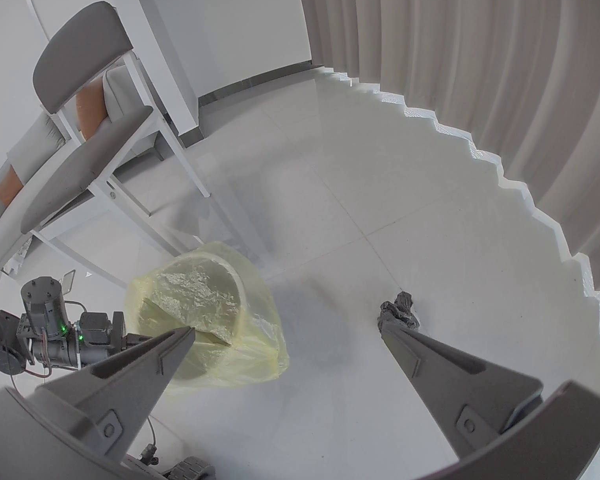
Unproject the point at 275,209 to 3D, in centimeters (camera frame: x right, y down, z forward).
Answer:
(-8.3, -10.5, 70.0)

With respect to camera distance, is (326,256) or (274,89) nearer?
(326,256)

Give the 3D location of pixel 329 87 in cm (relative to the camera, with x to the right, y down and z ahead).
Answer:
(23.7, -111.4, 127.1)

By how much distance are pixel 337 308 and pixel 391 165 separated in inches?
22.73

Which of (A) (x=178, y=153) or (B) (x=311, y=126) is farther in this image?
(B) (x=311, y=126)

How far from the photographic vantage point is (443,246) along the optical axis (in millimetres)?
532

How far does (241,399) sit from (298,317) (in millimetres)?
249

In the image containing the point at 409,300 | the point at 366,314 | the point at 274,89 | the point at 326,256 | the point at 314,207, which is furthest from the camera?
the point at 274,89

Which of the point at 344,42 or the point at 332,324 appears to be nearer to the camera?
the point at 332,324

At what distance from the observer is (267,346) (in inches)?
10.88

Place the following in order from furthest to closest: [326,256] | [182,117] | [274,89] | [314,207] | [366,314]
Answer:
[274,89] → [182,117] → [314,207] → [326,256] → [366,314]

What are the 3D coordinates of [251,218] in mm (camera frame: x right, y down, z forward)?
(-170, -74, 697)

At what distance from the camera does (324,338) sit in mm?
466

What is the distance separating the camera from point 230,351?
0.251m

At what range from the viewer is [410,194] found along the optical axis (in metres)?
0.645

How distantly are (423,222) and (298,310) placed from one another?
456 mm

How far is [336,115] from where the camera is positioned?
1.005 meters

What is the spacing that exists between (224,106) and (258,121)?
0.570 meters

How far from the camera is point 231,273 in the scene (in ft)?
1.065

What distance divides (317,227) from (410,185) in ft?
1.225

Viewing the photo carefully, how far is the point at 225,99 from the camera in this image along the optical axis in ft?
4.893

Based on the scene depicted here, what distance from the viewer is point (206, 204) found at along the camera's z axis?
776mm

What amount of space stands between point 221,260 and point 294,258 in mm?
279
